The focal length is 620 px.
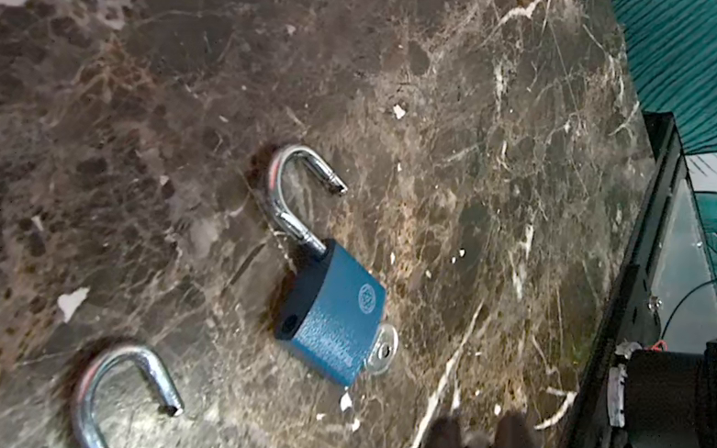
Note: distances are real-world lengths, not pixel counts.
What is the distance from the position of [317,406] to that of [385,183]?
86 millimetres

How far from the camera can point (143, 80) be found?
0.651 ft

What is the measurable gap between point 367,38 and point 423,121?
5.0 centimetres

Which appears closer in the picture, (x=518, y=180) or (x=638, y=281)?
(x=518, y=180)

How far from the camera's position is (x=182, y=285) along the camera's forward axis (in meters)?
0.210

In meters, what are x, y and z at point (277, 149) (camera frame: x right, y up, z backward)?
(-0.028, 0.027, -0.234)

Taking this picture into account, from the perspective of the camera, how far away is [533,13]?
0.387 metres

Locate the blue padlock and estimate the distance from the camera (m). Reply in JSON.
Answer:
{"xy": [330, 319], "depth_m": 0.235}

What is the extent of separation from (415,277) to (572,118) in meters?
0.208

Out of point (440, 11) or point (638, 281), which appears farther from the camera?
point (638, 281)

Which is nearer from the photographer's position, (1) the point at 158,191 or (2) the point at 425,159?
(1) the point at 158,191

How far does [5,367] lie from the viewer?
0.582 ft

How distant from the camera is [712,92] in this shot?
575 millimetres

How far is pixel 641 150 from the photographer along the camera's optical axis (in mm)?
538

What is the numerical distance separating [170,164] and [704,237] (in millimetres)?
659

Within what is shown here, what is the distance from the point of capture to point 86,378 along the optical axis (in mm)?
186

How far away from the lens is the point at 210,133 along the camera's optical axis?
0.215 m

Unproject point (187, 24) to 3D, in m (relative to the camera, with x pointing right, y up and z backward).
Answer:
(-0.055, 0.062, -0.208)
